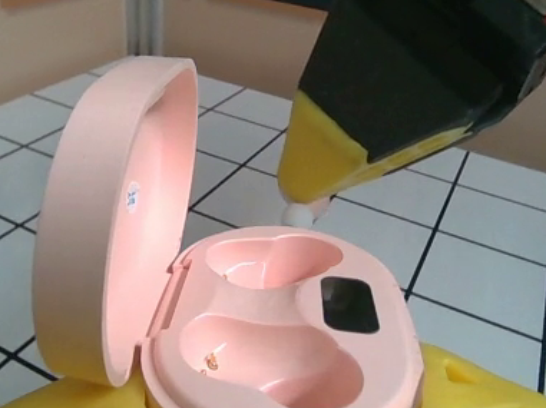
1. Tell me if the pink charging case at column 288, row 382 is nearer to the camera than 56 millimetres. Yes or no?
no
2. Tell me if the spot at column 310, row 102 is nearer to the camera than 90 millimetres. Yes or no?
no
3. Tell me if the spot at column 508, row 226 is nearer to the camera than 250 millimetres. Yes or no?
no
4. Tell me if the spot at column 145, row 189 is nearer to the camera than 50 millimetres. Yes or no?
no
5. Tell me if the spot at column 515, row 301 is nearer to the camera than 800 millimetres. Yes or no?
yes
